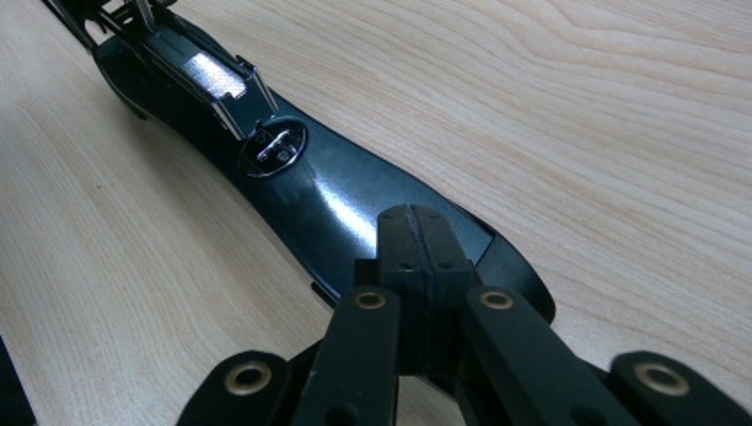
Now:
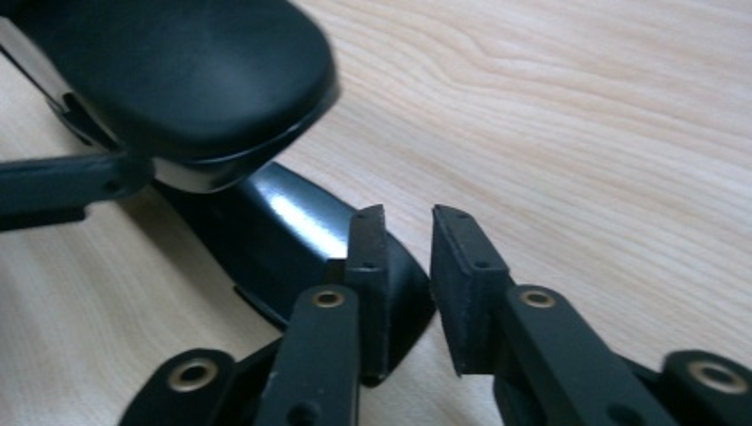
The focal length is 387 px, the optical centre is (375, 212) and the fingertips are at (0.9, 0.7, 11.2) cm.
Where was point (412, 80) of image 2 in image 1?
[486, 54]
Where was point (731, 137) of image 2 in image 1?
out of view
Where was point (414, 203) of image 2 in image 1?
[496, 197]
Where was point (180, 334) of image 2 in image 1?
[234, 334]
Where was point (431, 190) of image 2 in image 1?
[516, 184]
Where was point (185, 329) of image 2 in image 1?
[241, 330]
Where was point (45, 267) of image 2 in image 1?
[91, 255]
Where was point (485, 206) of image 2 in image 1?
[580, 204]
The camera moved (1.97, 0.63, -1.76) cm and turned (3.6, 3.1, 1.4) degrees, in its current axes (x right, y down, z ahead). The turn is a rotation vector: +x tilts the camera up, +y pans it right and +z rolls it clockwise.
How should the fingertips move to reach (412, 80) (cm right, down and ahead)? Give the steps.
Match in image 1: (486, 54)
Lens distortion: small
Without the rotation = (486, 54) rotated by (-3.6, -3.1, -1.4) degrees = (458, 81)
Shift in x = 458 − 412 = 46 px
Pixels from centre = 458 − 375 = 83 px
Depth = (focal length × move right − pixels from centre × move ahead) / shift = (387 × 1.97 − 83 × (-1.76)) / 46 = (762.39 − (-146.08)) / 46 = 908.47 / 46 = 19.7 cm
Right of the camera = (x − centre x) × depth / focal length = (412 − 375) × 19.7 / 387 = 1.9 cm
Down from the camera = (y − centre y) × depth / focal length = (80 − 212) × 19.7 / 387 = -6.7 cm
Offset = (right, down, depth) − fingertips = (1.9, -6.7, 19.7) − (0.9, 0.7, 11.2) = (1.0, -7.4, 8.5) cm
Would the fingertips close on that exact spot? no
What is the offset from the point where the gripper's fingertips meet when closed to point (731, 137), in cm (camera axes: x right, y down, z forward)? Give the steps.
Match in image 1: out of view, so can't triangulate
Depth ≈ 15.1 cm
Right of the camera = (x − centre x) × depth / focal length = (731 − 375) × 15.1 / 387 = 13.9 cm
Down from the camera = (y − centre y) × depth / focal length = (137 − 212) × 15.1 / 387 = -2.9 cm
Offset = (right, down, depth) − fingertips = (13.9, -2.9, 15.1) − (0.9, 0.7, 11.2) = (13.0, -3.6, 3.9) cm
Would the fingertips close on that exact spot? no
